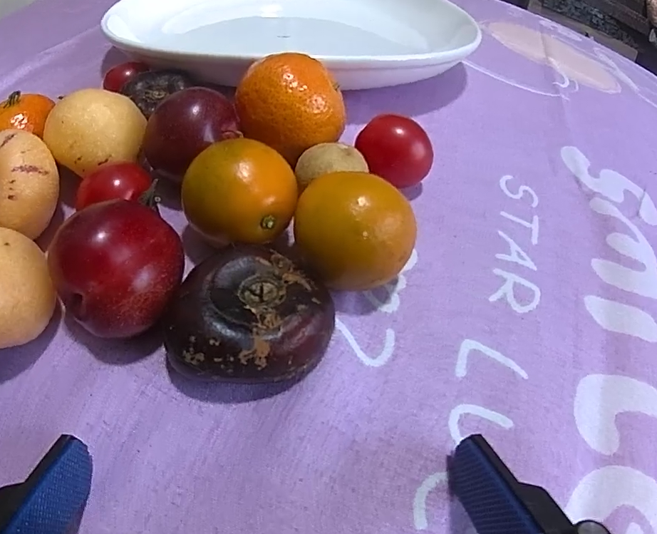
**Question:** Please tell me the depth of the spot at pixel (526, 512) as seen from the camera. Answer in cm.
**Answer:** About 7.3 centimeters

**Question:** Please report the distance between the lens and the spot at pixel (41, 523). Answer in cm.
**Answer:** About 6.6 centimeters

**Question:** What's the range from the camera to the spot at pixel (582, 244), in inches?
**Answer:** About 7.3 inches

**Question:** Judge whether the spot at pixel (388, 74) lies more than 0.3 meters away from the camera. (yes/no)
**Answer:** No

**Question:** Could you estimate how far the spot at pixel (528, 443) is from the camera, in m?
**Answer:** About 0.120 meters

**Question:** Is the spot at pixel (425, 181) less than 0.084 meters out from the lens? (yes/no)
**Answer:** No

